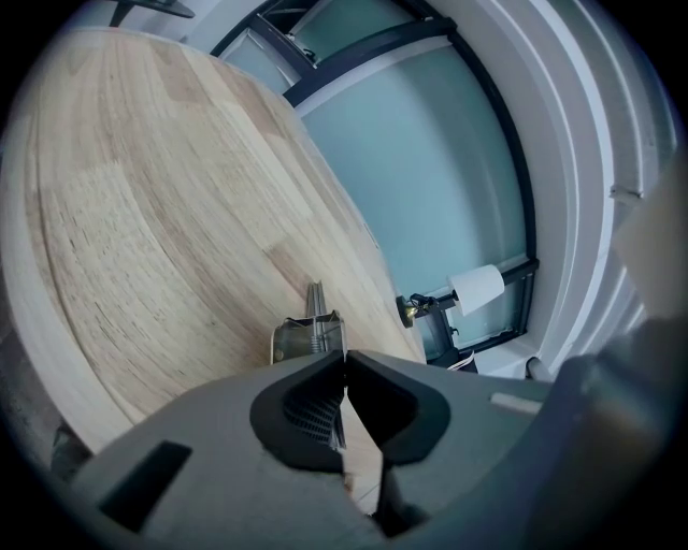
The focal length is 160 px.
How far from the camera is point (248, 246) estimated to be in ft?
0.46

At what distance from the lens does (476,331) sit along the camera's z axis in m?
1.33

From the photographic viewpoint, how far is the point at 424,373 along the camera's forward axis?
6.5cm

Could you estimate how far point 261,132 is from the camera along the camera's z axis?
0.22 meters

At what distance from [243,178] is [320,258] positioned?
0.15 metres

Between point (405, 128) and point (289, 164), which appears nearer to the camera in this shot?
point (289, 164)

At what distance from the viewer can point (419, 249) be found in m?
1.04

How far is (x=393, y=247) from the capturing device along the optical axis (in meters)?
1.06

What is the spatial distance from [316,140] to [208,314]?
1079 millimetres

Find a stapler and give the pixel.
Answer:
(313, 331)

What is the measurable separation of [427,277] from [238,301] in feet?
4.08

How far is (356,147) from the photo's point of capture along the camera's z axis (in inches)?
31.02

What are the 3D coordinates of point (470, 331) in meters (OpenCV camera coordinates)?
(1.266, 0.595, 1.341)

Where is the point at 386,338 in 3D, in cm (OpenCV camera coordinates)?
(9.9, 15.6, 35.7)

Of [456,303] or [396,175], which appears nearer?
[456,303]

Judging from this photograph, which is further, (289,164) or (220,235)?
(289,164)

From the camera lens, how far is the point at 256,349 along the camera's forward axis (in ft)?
0.36

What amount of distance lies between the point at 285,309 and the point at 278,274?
0.122 ft
